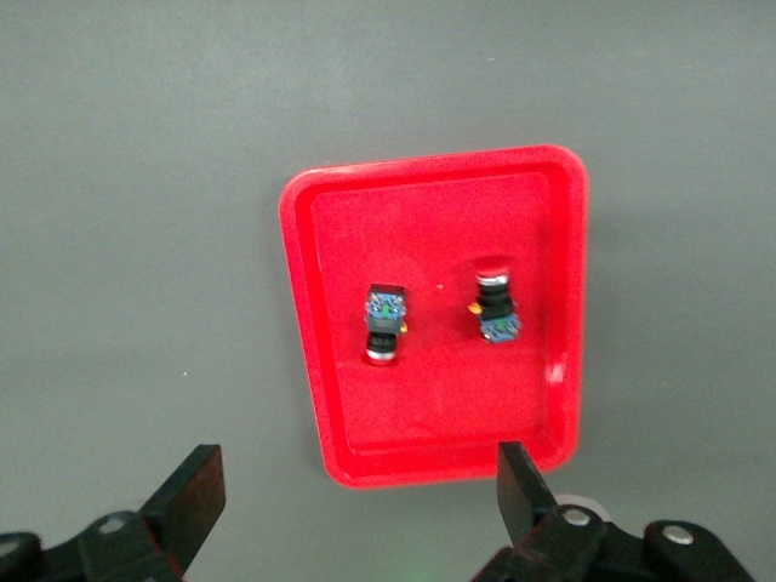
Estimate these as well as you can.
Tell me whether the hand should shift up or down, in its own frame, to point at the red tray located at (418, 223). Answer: up
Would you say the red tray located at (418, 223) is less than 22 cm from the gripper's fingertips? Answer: nope
